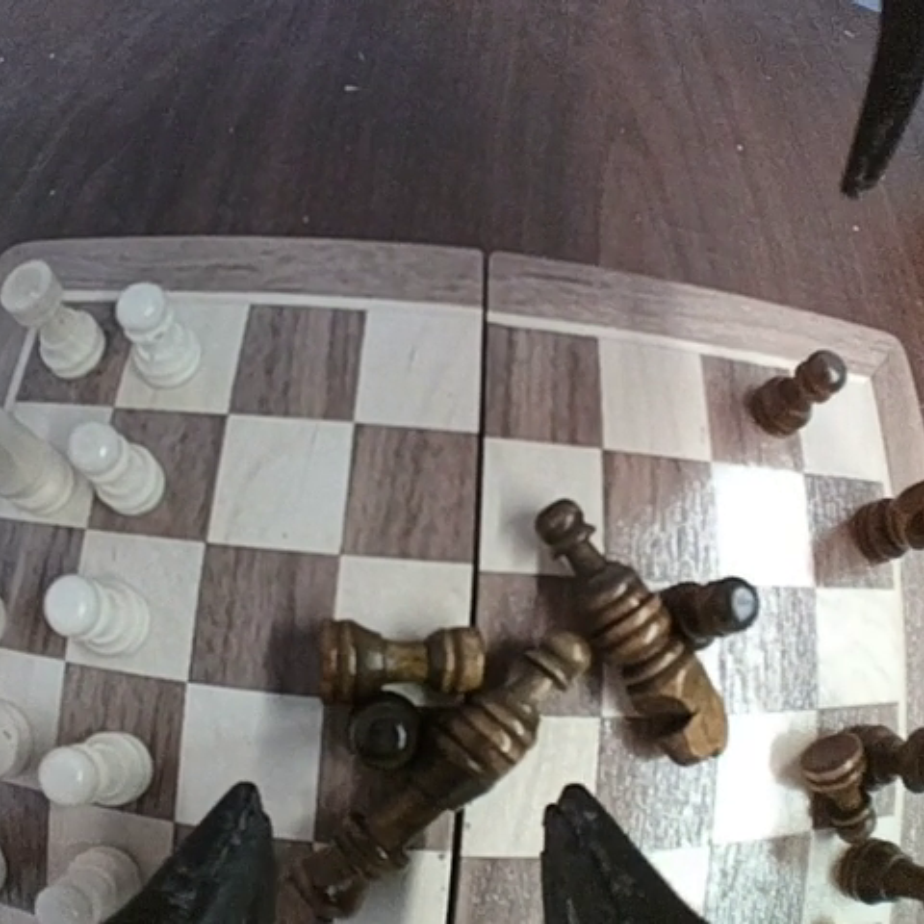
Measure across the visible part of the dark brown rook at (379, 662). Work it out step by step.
Physical span ≈ 3.0 cm
Endpoints: (322, 662), (484, 662)
Span in pixels = 484 - 322 = 162 px
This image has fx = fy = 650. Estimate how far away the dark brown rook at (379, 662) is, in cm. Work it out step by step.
Depth = focal length × physical span / span in pixels = 650 × 3.0 / 162 = 12.0 cm
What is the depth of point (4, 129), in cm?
21.3
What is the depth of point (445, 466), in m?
0.14
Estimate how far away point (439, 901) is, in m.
0.12
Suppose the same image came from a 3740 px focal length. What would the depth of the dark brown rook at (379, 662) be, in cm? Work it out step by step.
Depth = focal length × physical span / span in pixels = 3740 × 3.0 / 162 = 69.3 cm
